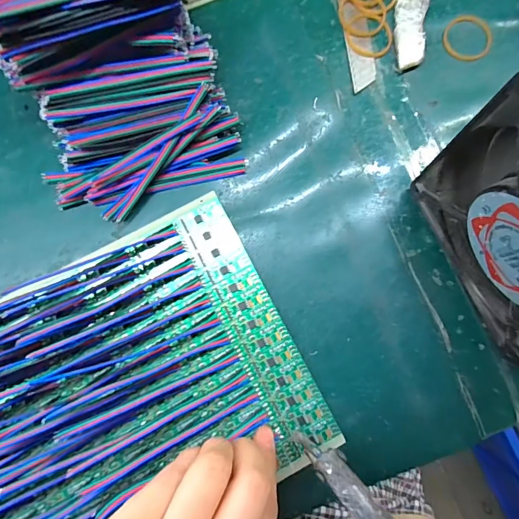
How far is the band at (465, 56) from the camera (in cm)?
26.2
